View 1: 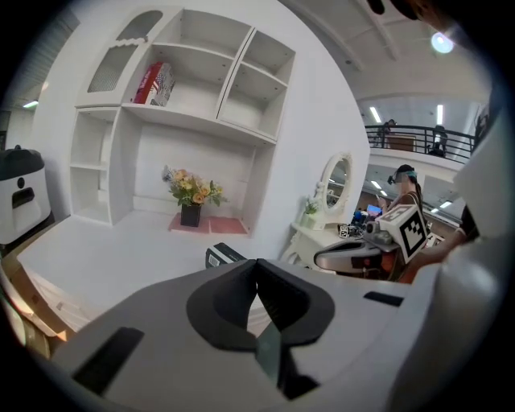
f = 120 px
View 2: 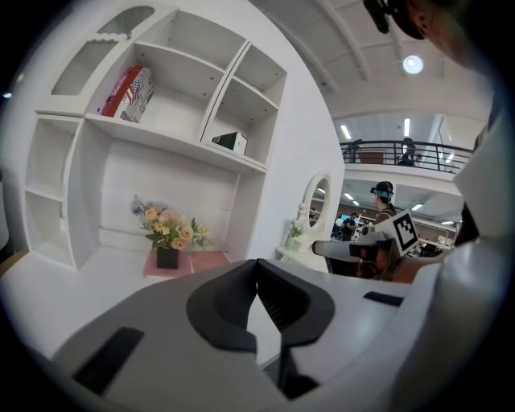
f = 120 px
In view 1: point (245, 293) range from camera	0.08 m
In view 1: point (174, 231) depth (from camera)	0.50 m
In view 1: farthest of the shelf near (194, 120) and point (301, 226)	Point (301, 226)
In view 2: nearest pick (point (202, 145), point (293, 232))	Point (202, 145)
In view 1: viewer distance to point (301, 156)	0.93 m
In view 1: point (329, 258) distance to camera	0.16 m
